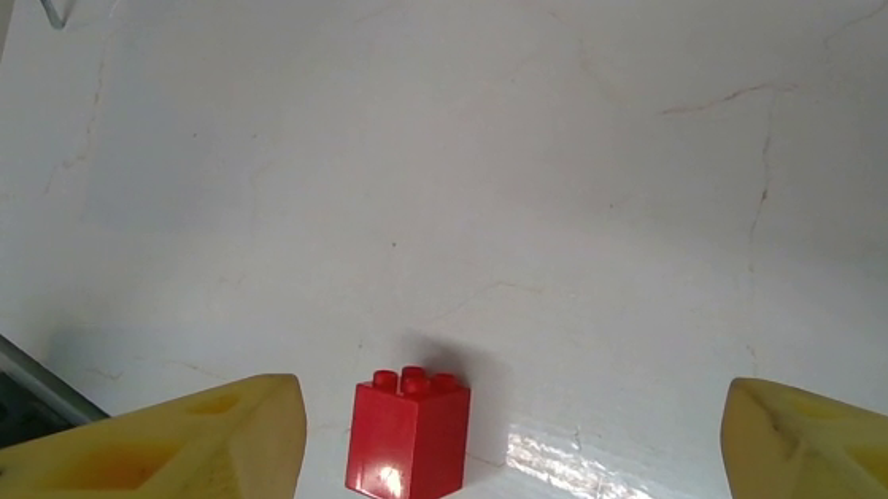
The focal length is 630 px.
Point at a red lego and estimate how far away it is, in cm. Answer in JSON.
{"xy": [410, 440], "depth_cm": 21.7}
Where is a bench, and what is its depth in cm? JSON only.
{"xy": [666, 89], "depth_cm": 21.7}
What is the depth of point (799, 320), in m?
0.18
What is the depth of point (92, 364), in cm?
40.4
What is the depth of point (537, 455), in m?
0.23
